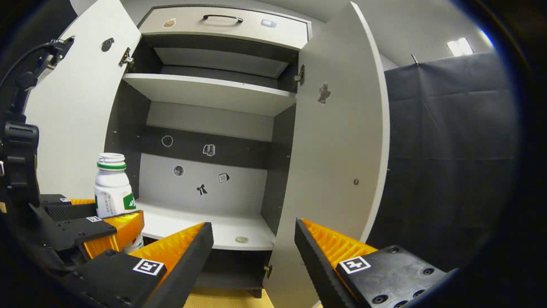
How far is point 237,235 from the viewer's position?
47.3 centimetres

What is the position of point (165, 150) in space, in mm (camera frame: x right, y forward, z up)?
(-389, 565, 9)

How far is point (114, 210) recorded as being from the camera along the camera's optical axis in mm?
147

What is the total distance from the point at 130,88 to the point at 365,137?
1.916 ft

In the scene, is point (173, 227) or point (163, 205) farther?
point (163, 205)

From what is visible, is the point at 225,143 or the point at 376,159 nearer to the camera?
the point at 376,159

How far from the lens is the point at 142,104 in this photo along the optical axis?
467 millimetres

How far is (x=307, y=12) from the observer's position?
1706mm

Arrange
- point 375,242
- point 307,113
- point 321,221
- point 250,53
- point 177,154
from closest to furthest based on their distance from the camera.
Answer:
1. point 321,221
2. point 307,113
3. point 250,53
4. point 177,154
5. point 375,242

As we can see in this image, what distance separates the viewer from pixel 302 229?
0.132 metres

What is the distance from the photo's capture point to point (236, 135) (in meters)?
0.644

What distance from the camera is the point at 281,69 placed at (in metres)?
0.582

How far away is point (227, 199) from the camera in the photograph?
64.9cm

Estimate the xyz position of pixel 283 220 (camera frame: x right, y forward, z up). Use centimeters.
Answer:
(2.8, 41.6, -18.7)

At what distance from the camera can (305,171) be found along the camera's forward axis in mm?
356

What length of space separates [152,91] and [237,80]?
0.331m

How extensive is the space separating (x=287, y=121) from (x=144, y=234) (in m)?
0.551

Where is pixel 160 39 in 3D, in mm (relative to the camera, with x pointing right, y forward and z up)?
(-314, 333, 371)

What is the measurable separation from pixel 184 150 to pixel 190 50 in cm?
40.1

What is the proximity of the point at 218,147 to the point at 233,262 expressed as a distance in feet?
1.746

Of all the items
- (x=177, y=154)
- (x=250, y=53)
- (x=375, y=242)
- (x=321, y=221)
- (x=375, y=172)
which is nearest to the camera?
(x=375, y=172)

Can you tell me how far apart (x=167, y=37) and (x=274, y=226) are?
2.359ft

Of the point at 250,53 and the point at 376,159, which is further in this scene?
the point at 250,53
